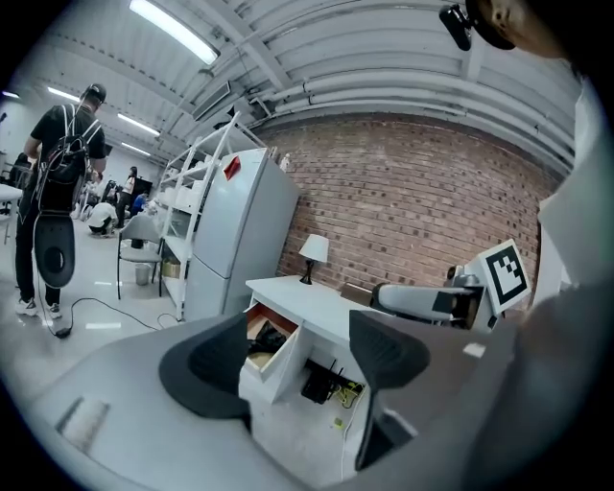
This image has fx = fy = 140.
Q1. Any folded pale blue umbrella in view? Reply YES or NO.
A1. NO.

